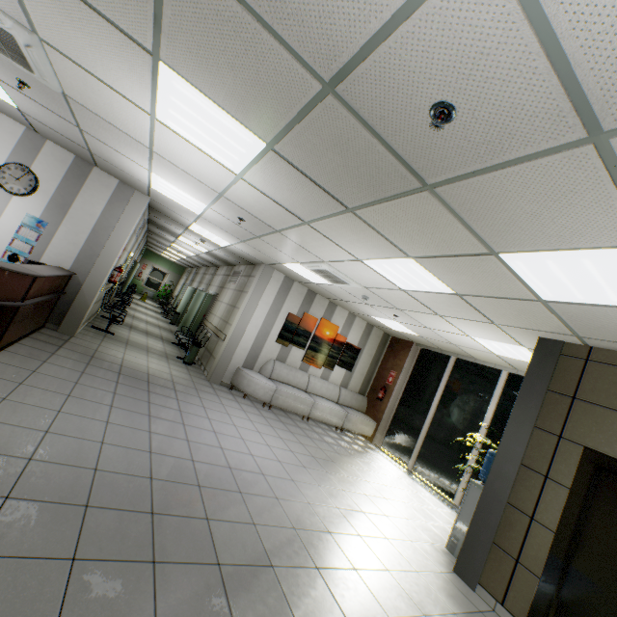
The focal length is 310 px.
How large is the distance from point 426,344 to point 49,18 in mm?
9135

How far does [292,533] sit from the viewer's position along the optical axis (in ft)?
10.6

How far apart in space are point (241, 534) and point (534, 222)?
3562 millimetres

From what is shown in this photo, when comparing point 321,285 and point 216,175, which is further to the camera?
point 321,285

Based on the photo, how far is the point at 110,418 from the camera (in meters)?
3.81

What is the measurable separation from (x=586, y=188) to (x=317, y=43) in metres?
1.68

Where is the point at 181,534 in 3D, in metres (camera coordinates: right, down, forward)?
(-1.04, 1.86, 2.54)

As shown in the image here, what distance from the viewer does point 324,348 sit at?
9.11m

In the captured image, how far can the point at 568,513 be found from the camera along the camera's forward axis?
3344 mm

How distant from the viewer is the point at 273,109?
2258mm

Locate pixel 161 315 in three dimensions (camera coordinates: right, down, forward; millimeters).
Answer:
(-7871, 387, 16516)

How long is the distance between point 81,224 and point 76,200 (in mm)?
465

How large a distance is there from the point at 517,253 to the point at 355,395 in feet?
25.5

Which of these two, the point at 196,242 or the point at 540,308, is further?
the point at 196,242

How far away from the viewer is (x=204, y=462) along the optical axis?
12.5ft

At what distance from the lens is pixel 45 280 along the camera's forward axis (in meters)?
4.63

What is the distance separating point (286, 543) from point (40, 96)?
6069 millimetres

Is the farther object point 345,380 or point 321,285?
point 345,380

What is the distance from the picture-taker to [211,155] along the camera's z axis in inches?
135

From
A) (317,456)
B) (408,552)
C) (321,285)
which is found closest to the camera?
(408,552)

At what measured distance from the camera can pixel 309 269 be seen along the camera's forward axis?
20.4 feet

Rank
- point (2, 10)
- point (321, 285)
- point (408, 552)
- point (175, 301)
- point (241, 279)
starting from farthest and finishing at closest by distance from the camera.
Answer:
point (175, 301) → point (241, 279) → point (321, 285) → point (408, 552) → point (2, 10)

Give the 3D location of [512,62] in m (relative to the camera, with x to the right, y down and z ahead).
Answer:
(0.87, -1.05, 1.32)
